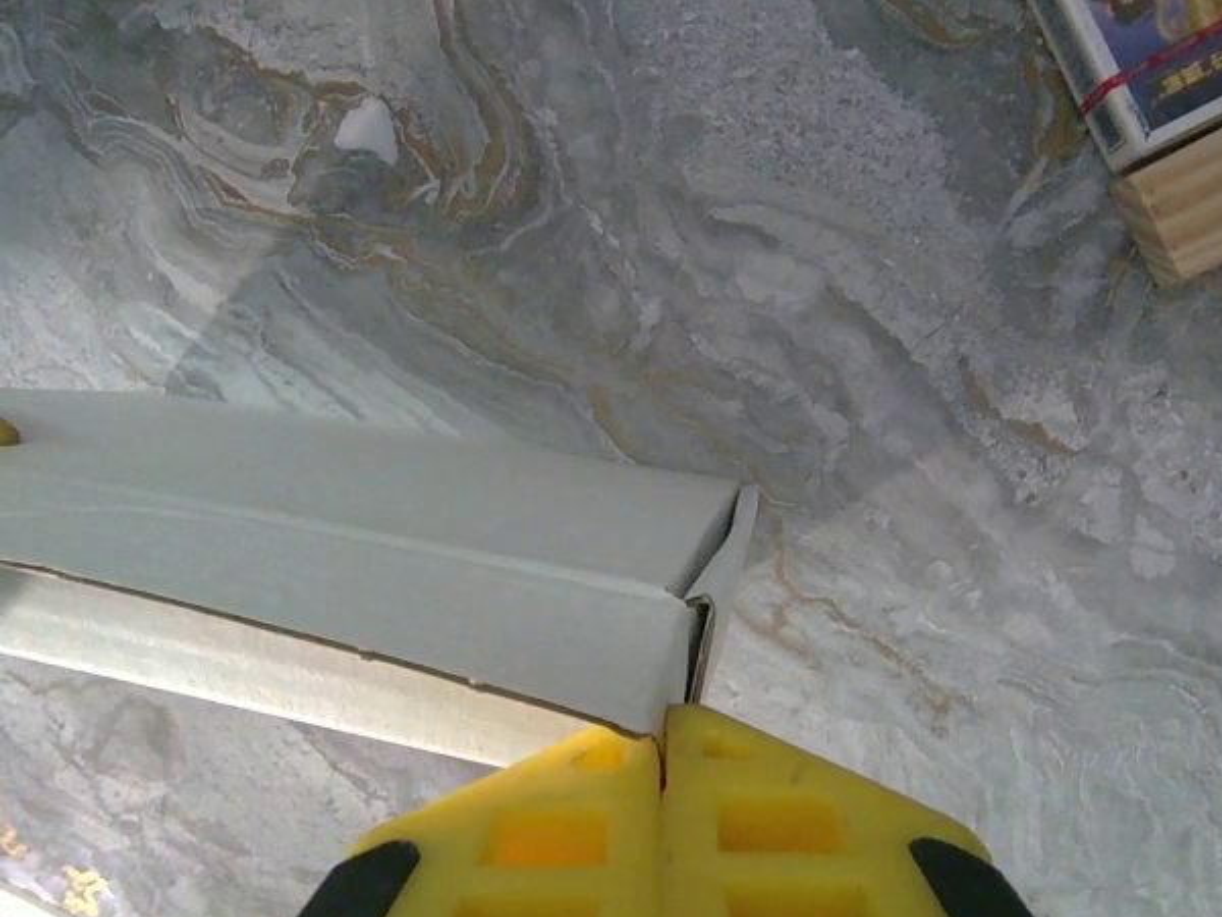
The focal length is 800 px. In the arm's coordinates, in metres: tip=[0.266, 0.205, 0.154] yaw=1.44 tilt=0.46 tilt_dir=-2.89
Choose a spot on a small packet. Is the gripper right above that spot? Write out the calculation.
Small packet: pixel (1192, 106)
Where the gripper would land: (747, 564)
Gap right in the picture ≈ 0.109 m
Gap up in the picture ≈ 0.113 m
Picture right, in the arm's axes = (cos(yaw), sin(yaw)) = (cos(1.44), sin(1.44)) = (0.130, 0.991)
Picture up, in the arm's axes = (-sin(yaw), cos(yaw)) = (-0.991, 0.130)
Move = gap right × picture right + gap up × picture up = 0.109 × (0.130, 0.991) + 0.113 × (-0.991, 0.130) = (-0.098, 0.123) m
New position = tip + move = (0.266, 0.205) + (-0.098, 0.123) = (0.168, 0.328) m
Distance to move = √((-0.098)² + 0.123²) = 0.157 m
Lined up (within 0.02 m)? 0.157 ≥ 0.02, so no
